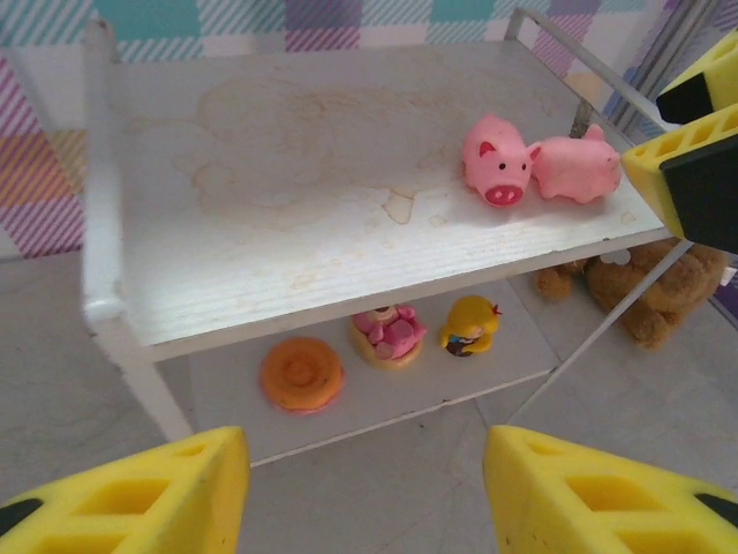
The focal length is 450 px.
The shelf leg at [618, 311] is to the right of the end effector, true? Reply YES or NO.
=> YES
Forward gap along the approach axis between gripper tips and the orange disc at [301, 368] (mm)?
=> 199
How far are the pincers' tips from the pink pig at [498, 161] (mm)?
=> 160
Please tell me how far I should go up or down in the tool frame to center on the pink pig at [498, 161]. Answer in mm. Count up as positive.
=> 29
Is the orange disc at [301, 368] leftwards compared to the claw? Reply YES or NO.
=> YES
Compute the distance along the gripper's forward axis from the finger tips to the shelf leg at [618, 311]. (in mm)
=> 195
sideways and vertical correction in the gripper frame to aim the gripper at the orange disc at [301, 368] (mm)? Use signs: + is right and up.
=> (-44, -130)
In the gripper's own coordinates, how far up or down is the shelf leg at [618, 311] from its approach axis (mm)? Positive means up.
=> -81
